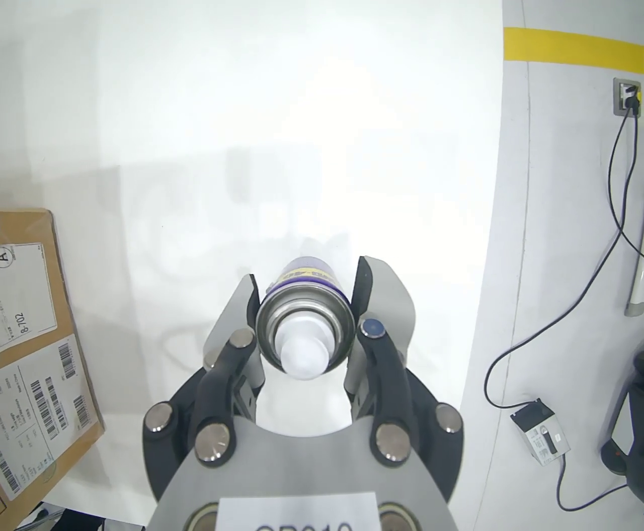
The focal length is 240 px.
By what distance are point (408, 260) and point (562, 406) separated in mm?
1193

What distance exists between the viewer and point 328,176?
0.588ft

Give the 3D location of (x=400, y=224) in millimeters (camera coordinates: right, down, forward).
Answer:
(61, -27, 185)

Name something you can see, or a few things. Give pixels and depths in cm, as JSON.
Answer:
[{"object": "power adapter", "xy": [541, 437], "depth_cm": 79.2}, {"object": "spray can", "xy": [304, 322], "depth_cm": 8.3}]

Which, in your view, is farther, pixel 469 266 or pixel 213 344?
pixel 469 266

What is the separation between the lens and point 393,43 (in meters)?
0.16

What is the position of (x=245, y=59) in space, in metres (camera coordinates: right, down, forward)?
(-0.052, -0.141, 0.165)

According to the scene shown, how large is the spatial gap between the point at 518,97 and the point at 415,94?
82.6 centimetres

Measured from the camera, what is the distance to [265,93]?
0.554 ft

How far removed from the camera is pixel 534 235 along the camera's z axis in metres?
0.75

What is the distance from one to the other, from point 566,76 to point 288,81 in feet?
3.34

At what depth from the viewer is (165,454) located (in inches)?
2.28

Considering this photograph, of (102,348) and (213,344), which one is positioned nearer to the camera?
(213,344)

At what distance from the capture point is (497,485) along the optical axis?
2.989 feet

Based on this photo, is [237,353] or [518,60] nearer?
[237,353]

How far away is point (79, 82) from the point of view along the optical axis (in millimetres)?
169

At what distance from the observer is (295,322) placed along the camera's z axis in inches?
3.31
